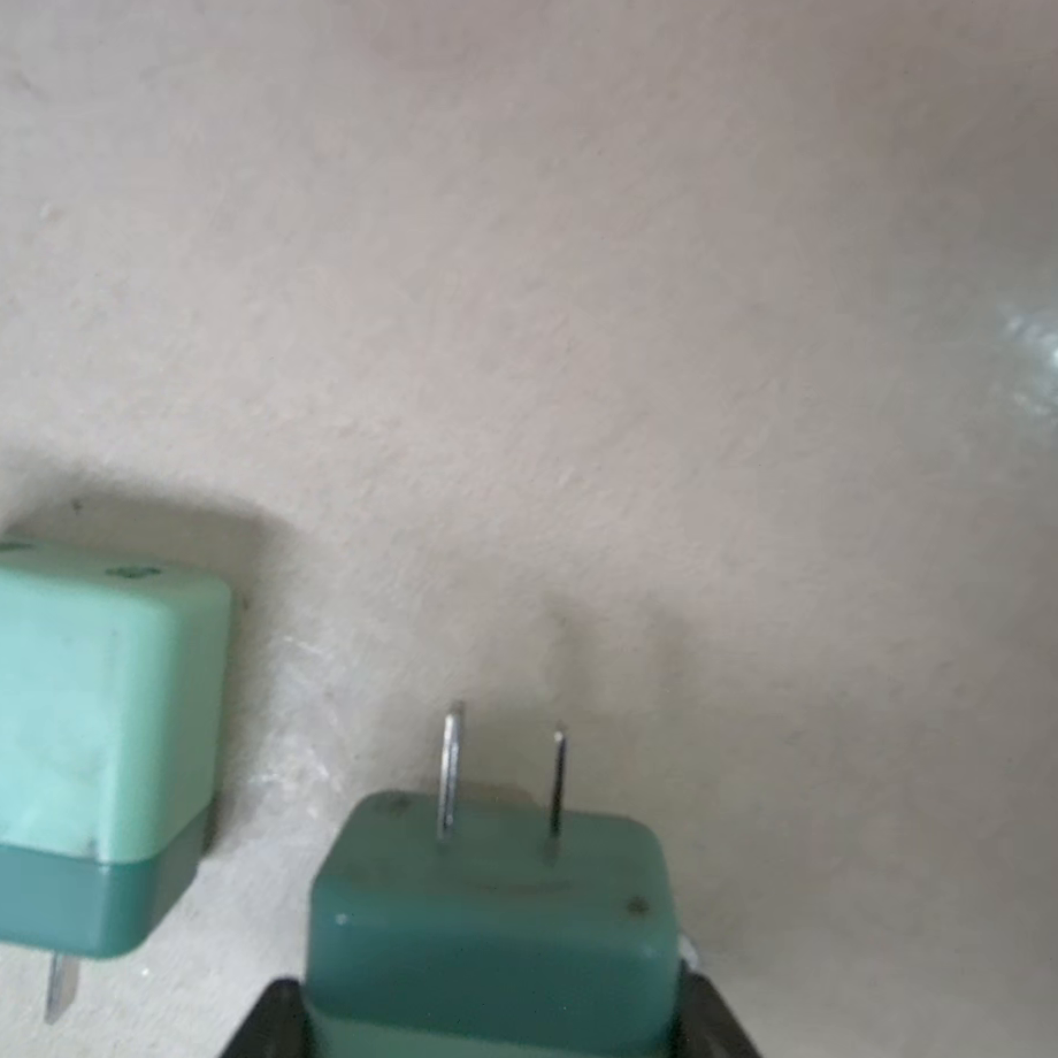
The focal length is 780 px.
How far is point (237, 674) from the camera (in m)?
0.121
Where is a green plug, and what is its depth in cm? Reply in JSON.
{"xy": [495, 932], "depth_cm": 8.1}
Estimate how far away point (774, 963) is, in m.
0.125
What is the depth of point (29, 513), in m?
0.119
